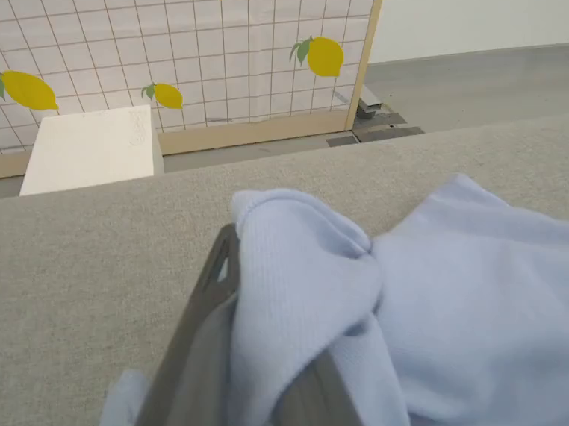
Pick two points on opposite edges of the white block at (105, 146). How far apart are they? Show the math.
Real span ~ 23.2 cm
Edges: (30, 156), (156, 140)
Span in the image = sqrt((156 - 30)**2 + (156 - 140)**2) = 127 px
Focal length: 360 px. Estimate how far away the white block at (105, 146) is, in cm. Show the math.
Depth = focal length * real span / span in the image = 360 * 23.2 / 127 = 65.8 cm
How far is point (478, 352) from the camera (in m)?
0.13
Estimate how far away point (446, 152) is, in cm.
30.1
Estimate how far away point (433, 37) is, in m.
0.96
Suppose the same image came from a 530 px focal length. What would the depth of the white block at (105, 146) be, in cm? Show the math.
Depth = focal length * real span / span in the image = 530 * 23.2 / 127 = 96.8 cm
